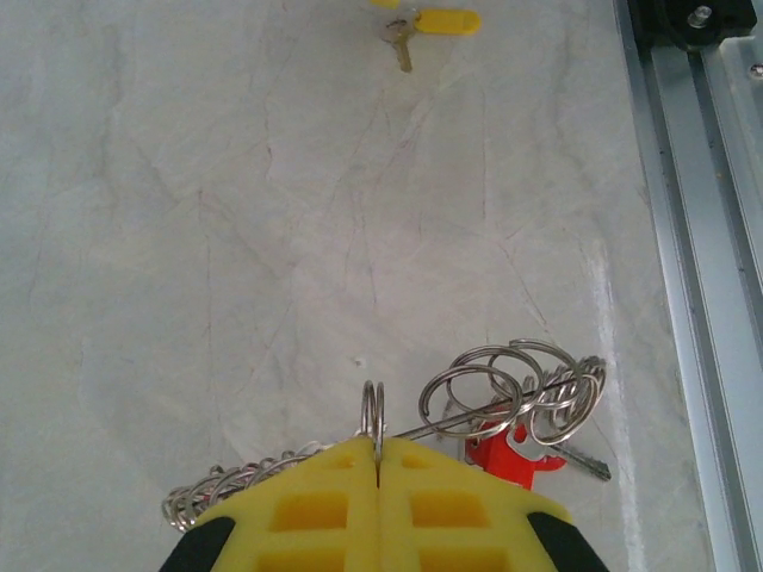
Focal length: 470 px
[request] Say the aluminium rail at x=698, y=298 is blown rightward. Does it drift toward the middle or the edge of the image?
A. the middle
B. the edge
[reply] B
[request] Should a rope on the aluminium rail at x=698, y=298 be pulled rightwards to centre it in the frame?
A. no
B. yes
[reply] A
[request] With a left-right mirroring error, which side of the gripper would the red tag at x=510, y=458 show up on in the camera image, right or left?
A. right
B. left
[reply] B
